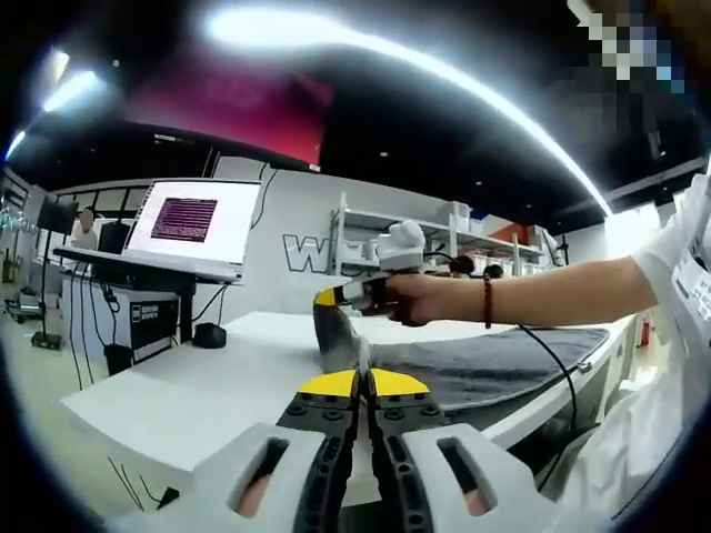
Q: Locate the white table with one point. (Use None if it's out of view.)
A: (222, 389)
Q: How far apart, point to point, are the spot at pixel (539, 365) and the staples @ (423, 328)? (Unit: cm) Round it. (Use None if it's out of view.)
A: None
